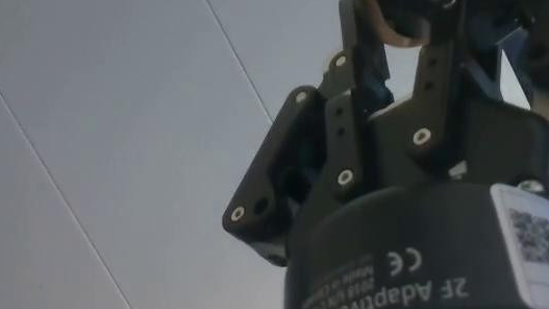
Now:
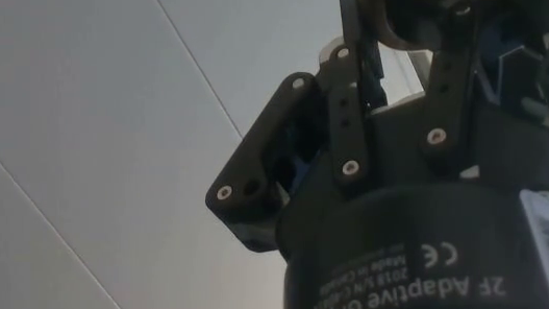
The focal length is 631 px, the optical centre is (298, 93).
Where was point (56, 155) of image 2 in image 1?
[159, 262]
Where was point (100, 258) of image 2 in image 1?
out of view
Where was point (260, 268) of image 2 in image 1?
out of view
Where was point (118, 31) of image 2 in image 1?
[227, 139]
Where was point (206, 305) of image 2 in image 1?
out of view
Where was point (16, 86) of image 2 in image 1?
[128, 189]
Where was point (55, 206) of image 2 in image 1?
out of view
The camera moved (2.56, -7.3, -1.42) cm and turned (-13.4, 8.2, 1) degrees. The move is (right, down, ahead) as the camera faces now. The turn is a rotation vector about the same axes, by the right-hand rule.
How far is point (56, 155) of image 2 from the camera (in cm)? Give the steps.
In image 1: (159, 262)
Lens distortion: small
Corrected for the turn = (159, 262) rotated by (13.4, -8.2, -1) degrees = (69, 117)
Parallax in y = 117 − 155 = -38 px
Pixels from centre = 117 − 93 = 24 px
Depth = (focal length × move down − pixels from centre × move ahead) / parallax = (631 × (-7.3) − 24 × (-1.42)) / (-38) = (-4606.3 − (-34.08)) / (-38) = -4572.22 / (-38) = 120.3 cm
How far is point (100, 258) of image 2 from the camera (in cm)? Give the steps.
In image 1: out of view, so can't triangulate
Depth ≈ 129.5 cm
